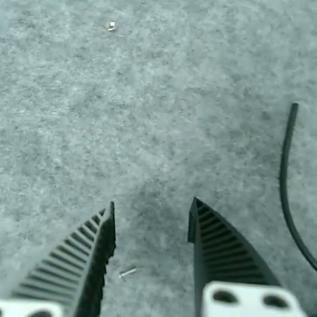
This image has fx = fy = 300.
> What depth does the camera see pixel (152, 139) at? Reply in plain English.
The distance from the camera to pixel (152, 139) is 164 mm.
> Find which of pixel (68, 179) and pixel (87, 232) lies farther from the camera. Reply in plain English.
From the camera's viewpoint, the farther of pixel (68, 179) and pixel (87, 232) is pixel (68, 179).
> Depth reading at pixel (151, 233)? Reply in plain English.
As far as I can tell, pixel (151, 233) is 157 mm from the camera.
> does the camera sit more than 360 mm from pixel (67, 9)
No
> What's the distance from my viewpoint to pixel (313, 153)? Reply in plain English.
Seen from the camera, pixel (313, 153) lies at a depth of 174 mm.
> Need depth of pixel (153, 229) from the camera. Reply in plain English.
The range from the camera to pixel (153, 229) is 157 mm.
